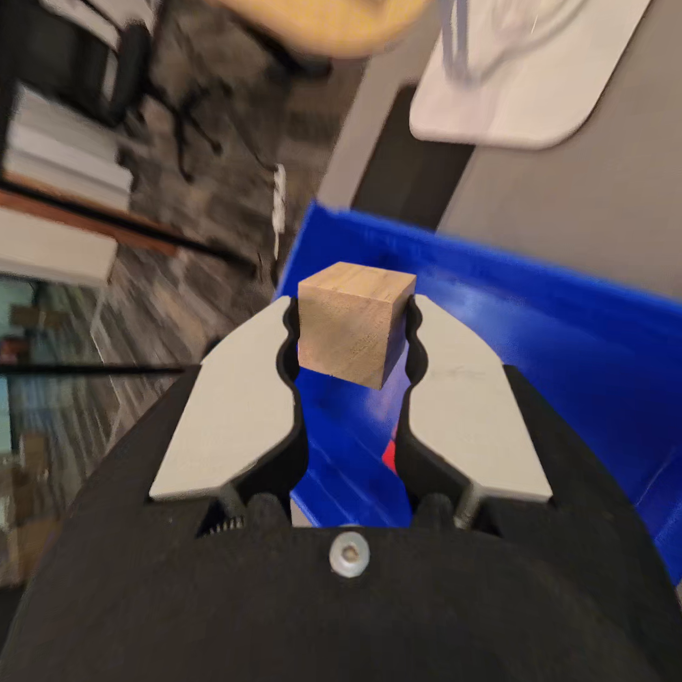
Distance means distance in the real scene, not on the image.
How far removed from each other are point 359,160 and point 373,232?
17.8 cm

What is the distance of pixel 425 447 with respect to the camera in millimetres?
69

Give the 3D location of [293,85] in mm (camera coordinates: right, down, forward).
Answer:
(-244, -1350, 1676)

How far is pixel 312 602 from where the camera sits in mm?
46

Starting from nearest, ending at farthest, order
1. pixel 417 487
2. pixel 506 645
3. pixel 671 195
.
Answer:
pixel 506 645 → pixel 417 487 → pixel 671 195

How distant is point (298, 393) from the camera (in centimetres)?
8.2

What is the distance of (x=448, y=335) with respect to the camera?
10.1 cm

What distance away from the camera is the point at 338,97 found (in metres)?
1.449

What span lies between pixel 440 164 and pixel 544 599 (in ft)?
1.117

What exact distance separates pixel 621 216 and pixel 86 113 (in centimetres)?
266.0

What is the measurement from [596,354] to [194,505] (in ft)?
0.841

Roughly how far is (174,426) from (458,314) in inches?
10.03

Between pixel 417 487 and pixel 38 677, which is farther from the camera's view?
pixel 417 487

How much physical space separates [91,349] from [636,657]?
14.405 ft

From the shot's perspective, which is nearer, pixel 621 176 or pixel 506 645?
pixel 506 645

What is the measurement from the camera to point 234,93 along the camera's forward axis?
208.2 cm

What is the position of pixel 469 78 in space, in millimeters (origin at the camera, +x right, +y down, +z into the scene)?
(115, -235, 278)

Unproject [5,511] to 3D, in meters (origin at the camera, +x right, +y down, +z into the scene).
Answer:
(-3.945, 1.999, 4.120)

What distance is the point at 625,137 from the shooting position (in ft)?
0.703

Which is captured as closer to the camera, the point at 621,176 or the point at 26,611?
the point at 26,611

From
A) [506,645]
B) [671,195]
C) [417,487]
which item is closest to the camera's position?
[506,645]

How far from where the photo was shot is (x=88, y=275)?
3356 millimetres

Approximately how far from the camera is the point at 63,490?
12.006ft
